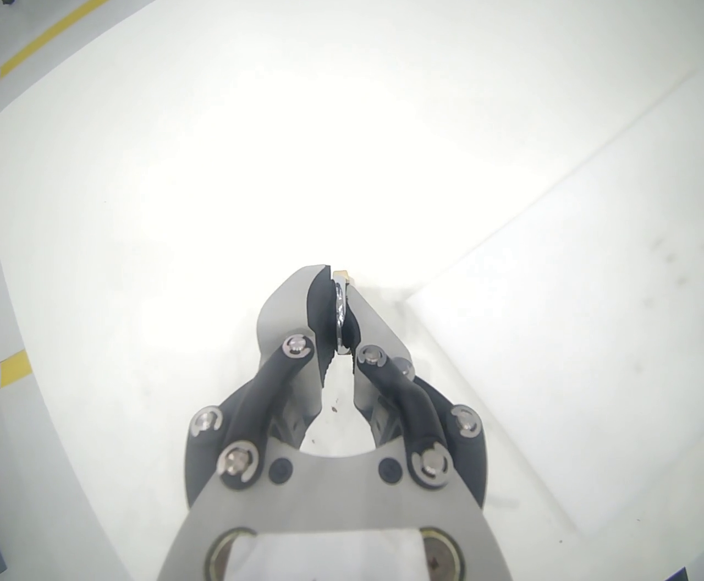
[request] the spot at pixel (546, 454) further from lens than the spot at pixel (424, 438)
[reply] Yes
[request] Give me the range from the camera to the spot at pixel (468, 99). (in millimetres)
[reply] 170mm
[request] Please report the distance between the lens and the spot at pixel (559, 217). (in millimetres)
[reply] 162mm
